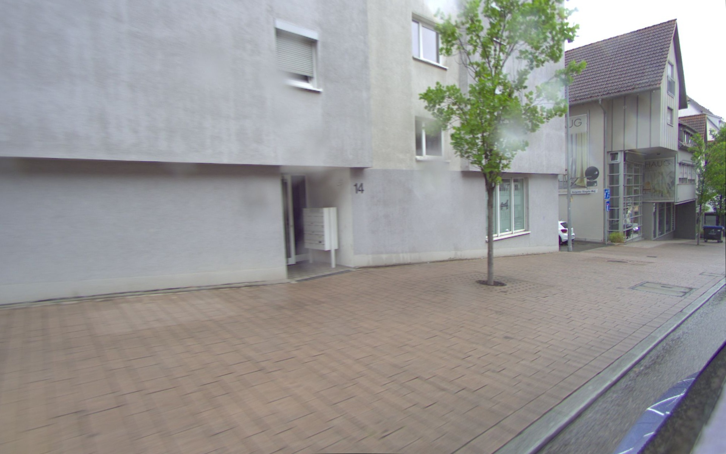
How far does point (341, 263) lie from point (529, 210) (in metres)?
9.57

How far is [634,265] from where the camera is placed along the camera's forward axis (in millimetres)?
12321

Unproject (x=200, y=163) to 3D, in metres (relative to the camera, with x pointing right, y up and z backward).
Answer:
(-2.82, 1.02, -6.70)

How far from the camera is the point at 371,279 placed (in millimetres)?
7858

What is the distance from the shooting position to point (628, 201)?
99.1 feet

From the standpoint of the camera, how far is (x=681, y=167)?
26787mm

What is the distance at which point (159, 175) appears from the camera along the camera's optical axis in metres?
6.28

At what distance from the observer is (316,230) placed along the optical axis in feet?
30.9

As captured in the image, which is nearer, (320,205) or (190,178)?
(190,178)

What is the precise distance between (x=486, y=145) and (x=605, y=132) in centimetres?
2085

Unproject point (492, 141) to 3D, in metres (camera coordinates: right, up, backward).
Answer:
(2.79, 1.63, -7.79)

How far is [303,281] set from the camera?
7745 millimetres

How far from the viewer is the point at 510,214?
14.4 meters

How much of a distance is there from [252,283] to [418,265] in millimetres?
4502

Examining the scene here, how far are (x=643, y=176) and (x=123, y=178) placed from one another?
3187 cm

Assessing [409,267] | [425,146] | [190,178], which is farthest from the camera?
[425,146]

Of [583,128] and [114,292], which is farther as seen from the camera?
[583,128]

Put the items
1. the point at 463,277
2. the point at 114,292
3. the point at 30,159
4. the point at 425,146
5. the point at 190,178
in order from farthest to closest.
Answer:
the point at 425,146
the point at 463,277
the point at 190,178
the point at 114,292
the point at 30,159

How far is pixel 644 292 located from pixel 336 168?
7137 millimetres

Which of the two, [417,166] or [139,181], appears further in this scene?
[417,166]

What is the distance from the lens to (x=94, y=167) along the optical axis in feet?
18.6

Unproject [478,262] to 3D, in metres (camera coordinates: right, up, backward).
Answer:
(3.56, -1.14, -11.08)

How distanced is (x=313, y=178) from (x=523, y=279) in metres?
5.80
